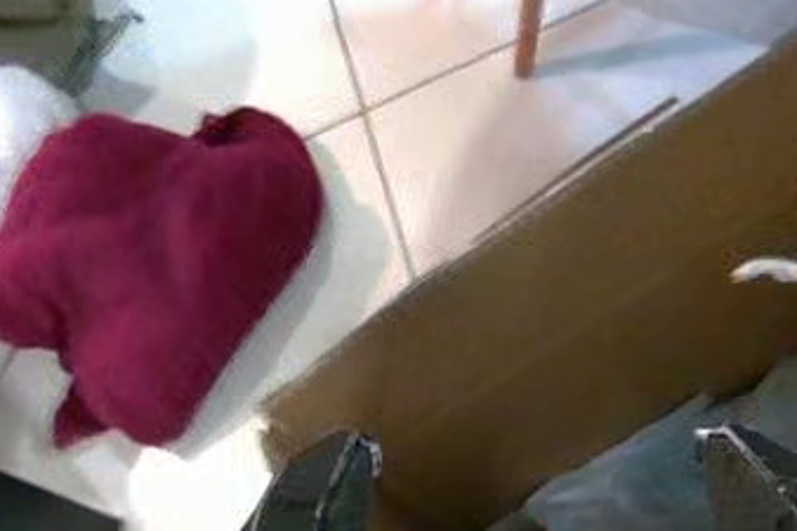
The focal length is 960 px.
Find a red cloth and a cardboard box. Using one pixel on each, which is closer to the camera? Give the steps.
Red cloth: pixel (152, 241), depth ≈ 84.1 cm
Cardboard box: pixel (534, 352), depth ≈ 47.3 cm
Compare the depths: 47.3 < 84.1
Closer to the camera: cardboard box
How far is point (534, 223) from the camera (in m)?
0.402
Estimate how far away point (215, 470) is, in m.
0.890
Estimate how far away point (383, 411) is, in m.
0.453
